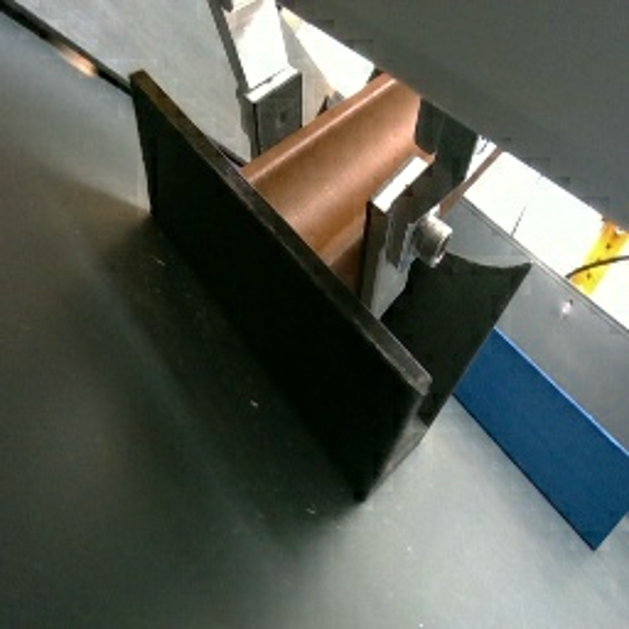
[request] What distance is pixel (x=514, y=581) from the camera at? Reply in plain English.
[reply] Estimated at 5.5in.
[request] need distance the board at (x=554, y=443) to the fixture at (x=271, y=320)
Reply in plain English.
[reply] Around 9.5in.
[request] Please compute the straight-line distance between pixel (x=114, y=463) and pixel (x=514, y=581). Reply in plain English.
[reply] 5.6in
